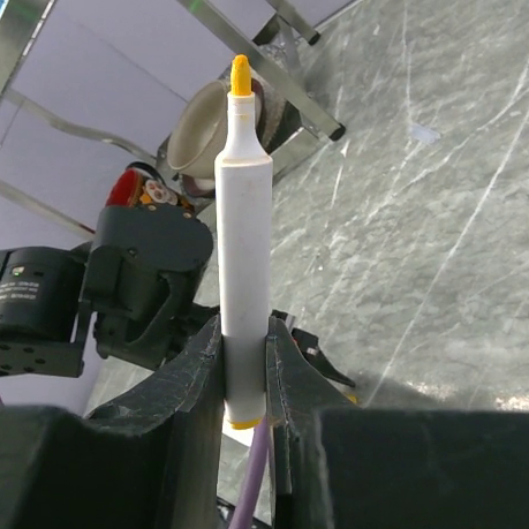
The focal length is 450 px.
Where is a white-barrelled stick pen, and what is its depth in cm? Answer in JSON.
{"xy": [244, 167], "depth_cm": 9.9}
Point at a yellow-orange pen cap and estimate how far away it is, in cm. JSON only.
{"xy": [239, 72], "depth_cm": 9.5}
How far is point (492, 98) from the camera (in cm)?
41.5
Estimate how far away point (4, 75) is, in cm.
50.0
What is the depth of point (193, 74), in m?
0.98
